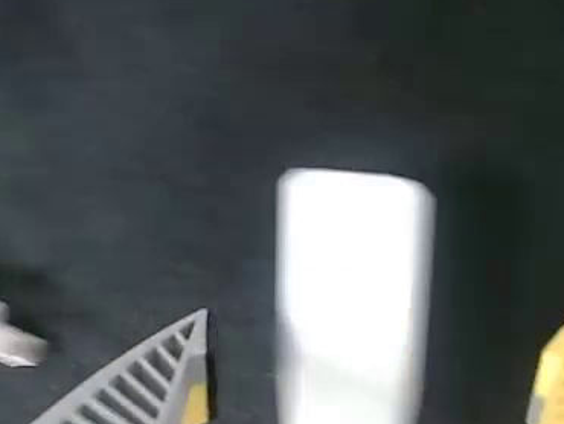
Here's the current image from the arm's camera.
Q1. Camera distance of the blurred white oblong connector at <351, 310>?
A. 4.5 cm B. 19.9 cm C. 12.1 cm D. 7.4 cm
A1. C

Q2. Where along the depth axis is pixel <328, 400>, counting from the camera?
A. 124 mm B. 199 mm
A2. A

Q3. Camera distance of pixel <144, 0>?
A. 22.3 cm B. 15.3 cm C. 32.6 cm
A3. B

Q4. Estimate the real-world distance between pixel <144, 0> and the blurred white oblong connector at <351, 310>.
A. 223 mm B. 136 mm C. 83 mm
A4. C

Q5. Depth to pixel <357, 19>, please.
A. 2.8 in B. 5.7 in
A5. B

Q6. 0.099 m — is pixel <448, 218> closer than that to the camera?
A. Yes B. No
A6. B

